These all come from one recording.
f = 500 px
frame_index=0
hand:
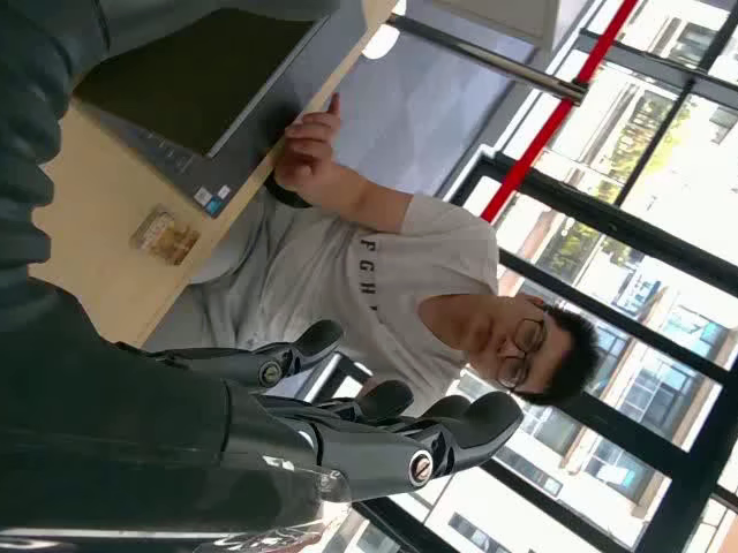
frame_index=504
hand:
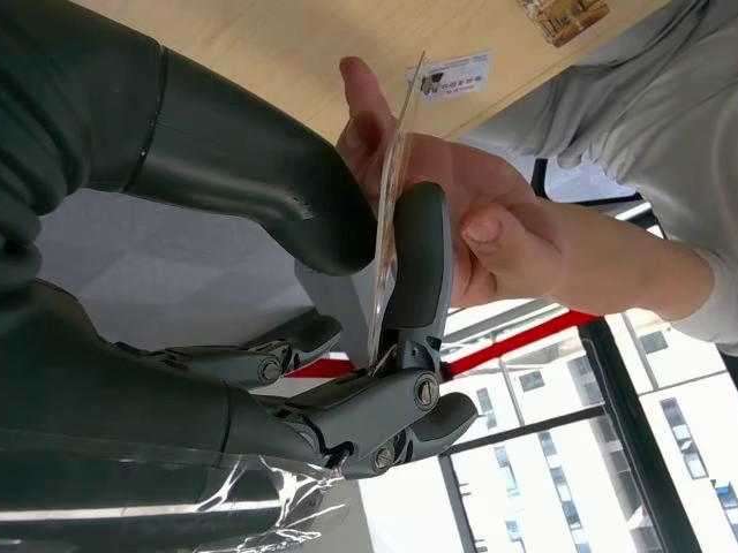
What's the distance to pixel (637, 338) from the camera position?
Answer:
11.4 feet
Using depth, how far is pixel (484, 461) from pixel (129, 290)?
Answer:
10.0 feet
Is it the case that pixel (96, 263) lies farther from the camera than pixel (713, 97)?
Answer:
yes
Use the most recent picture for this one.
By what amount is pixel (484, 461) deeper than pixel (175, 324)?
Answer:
2.5 feet
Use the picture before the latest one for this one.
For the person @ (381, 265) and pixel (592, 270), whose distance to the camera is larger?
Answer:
pixel (592, 270)
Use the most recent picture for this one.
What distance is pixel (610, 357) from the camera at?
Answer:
11.4 feet
